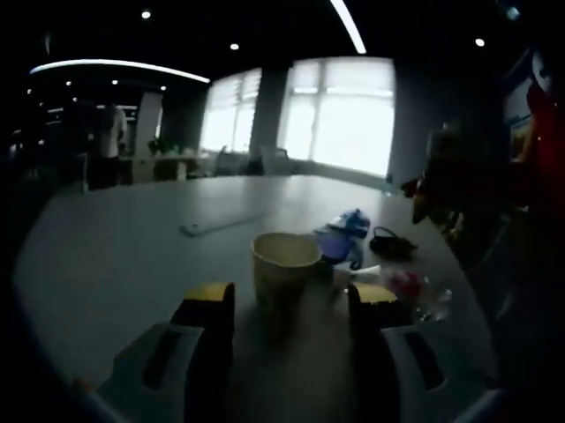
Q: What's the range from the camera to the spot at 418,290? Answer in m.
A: 0.167 metres.
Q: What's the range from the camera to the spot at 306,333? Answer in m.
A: 0.163 metres.
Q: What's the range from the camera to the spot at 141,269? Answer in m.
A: 0.194 metres.
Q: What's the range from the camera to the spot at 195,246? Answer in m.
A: 0.295 metres.
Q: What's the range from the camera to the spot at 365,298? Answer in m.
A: 0.088 metres.
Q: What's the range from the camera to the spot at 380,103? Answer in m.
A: 2.065 metres.
